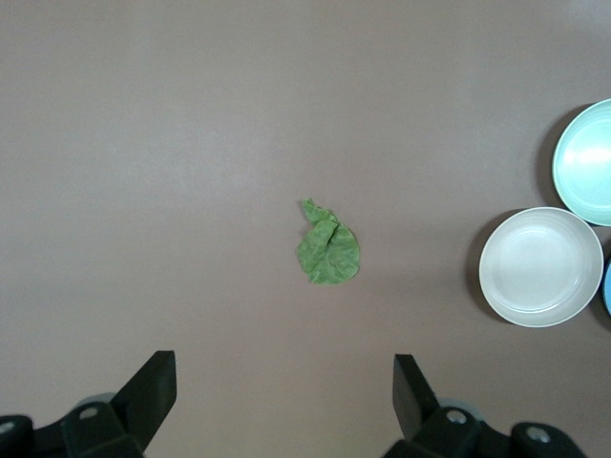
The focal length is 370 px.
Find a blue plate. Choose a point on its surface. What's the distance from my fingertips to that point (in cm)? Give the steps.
Where the fingertips would meet: at (285, 372), depth ≈ 16.4 cm
Blue plate: at (582, 155), depth ≈ 58.2 cm
Ahead = object depth − fingertip depth = 58.2 − 16.4 = 41.8 cm
Right of the fingertips ≈ 44.5 cm
Down from the fingertips ≈ -18.6 cm
Straight-line distance = √(ahead² + right² + down²) = √(41.8² + 44.5² + (-18.6)²) = 63.8 cm
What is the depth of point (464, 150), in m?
0.596
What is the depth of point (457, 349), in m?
0.633
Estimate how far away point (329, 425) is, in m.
0.655
